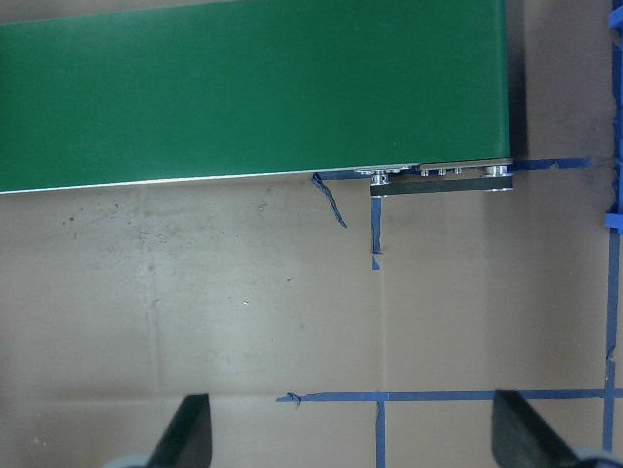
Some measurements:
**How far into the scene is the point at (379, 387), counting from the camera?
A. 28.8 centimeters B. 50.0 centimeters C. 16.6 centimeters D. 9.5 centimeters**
B.

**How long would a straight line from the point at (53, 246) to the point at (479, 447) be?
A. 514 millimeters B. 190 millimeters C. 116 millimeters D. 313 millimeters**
A.

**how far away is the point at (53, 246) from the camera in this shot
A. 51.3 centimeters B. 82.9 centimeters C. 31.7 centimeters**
A.

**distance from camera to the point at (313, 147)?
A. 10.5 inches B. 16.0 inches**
B.

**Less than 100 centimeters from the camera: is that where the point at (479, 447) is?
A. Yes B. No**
A.

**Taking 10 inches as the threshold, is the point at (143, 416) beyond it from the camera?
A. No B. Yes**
B.

